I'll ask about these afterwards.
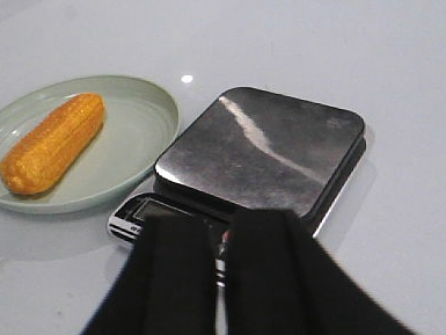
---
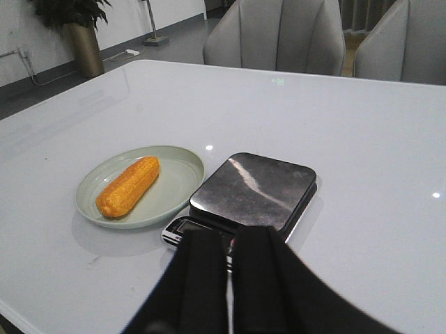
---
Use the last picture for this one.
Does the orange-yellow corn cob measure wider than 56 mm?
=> No.
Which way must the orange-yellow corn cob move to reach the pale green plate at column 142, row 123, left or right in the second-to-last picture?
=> Right.
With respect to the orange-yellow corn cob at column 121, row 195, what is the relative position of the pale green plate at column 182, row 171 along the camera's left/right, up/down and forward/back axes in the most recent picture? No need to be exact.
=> 74 mm to the right, 31 mm up and 86 mm forward.
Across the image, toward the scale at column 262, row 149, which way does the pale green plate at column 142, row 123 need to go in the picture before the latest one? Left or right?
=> Right.
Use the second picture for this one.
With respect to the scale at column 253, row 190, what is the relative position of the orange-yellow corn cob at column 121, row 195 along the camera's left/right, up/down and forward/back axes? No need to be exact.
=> 181 mm to the left, 8 mm down and 25 mm forward.
